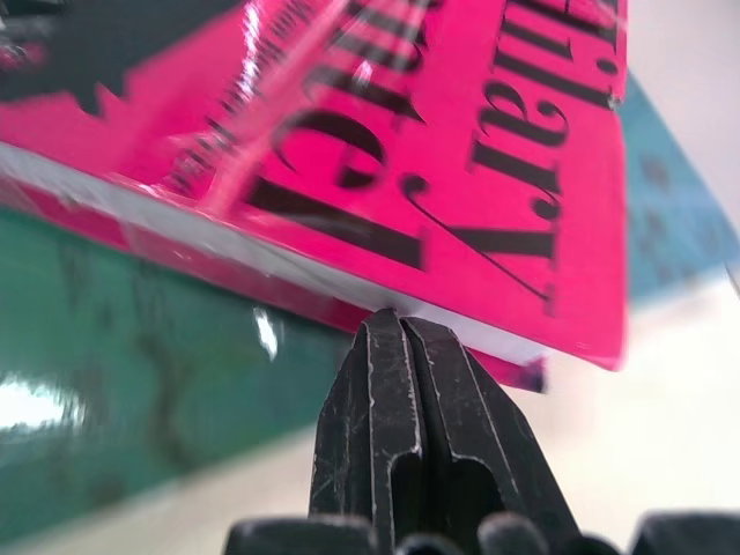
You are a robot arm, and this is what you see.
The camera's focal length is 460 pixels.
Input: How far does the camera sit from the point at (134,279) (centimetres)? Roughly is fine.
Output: The point at (134,279) sits about 11 centimetres away.
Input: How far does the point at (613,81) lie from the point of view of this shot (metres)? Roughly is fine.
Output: The point at (613,81) sits about 0.14 metres away.
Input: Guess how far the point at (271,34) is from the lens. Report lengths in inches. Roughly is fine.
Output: Looks like 4 inches.
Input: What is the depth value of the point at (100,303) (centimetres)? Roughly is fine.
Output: I'd estimate 11 centimetres.
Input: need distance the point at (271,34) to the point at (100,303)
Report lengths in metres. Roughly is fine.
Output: About 0.08 metres.
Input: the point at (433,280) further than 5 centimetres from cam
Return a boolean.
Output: True
